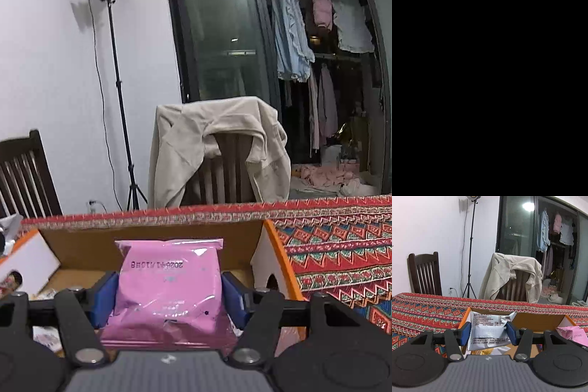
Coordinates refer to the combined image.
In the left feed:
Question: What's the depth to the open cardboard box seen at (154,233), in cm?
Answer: 33.0 cm

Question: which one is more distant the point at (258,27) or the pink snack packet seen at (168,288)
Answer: the point at (258,27)

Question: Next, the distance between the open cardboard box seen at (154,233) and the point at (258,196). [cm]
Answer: 80.1 cm

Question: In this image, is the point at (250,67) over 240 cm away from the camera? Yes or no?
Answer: no

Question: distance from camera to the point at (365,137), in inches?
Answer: 123.5 in

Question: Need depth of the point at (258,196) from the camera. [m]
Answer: 1.070 m

